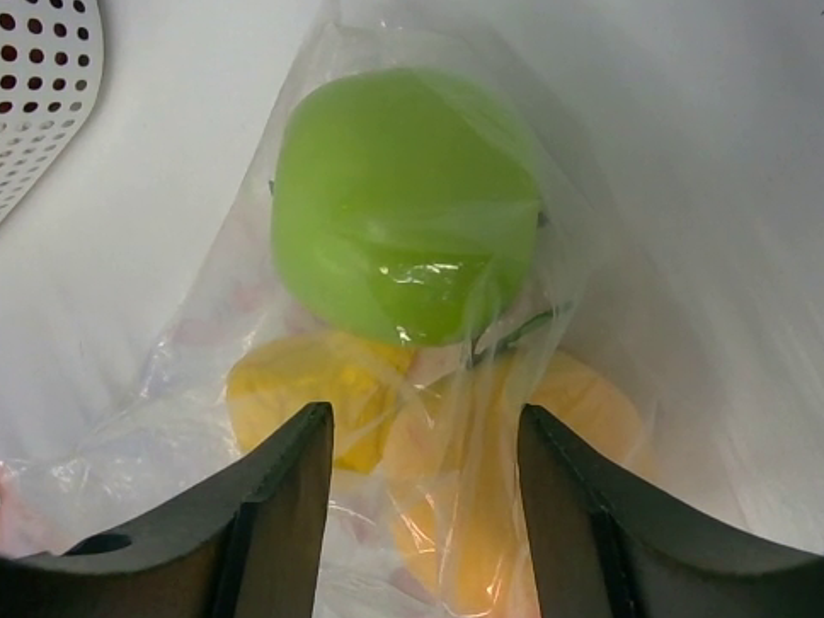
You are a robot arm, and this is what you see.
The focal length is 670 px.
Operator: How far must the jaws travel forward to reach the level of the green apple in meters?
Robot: 0.04
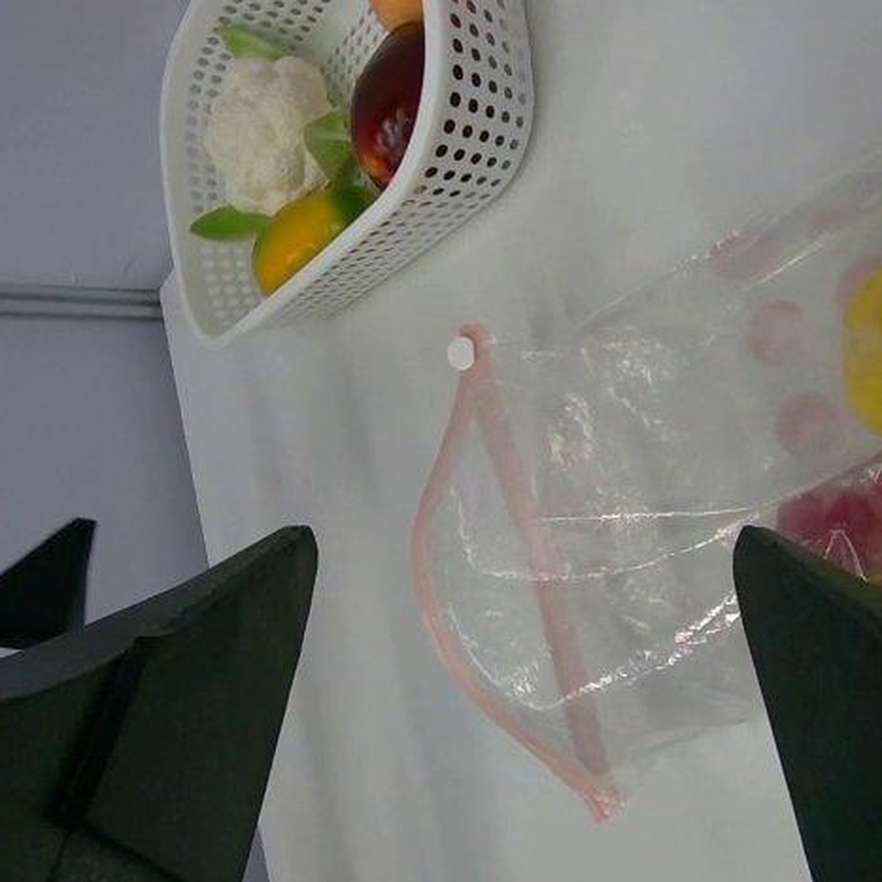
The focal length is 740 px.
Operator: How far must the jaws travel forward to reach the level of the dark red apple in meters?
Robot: 0.29
